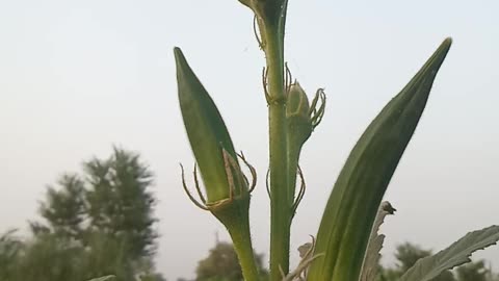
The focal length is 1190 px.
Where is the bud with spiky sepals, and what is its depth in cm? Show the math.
Location: (300, 128)
Edge pixels: (293, 213), (303, 88)
Size in the image = √((303 - 293)² + (213 - 88)²) = 125 px
Physical size ≈ 6.5 cm
Depth = focal length × physical size / size in the image = 1190 × 6.5 / 125 = 61.9 cm
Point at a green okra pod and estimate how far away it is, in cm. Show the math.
Location: (207, 135)
Edge pixels: (178, 48), (228, 198)
Size in the image = √((228 - 178)² + (198 - 48)²) = 158 px
Physical size ≈ 7.8 cm
Depth = focal length × physical size / size in the image = 1190 × 7.8 / 158 = 58.7 cm
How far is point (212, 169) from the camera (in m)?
0.573
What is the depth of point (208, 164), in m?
0.575
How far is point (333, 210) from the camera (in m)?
0.572
